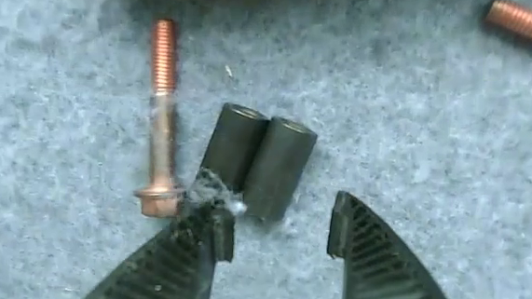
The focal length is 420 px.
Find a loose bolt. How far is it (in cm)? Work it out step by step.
Pixel: (161, 126)
Edges: (157, 217), (176, 38)
Size in pixels = √((176 - 157)² + (217 - 38)²) = 180 px
True size ≈ 6.8 cm
Depth = focal length × true size / size in pixels = 420 × 6.8 / 180 = 15.9 cm
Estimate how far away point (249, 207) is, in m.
0.146
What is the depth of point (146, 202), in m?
0.156
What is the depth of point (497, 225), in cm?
14.1
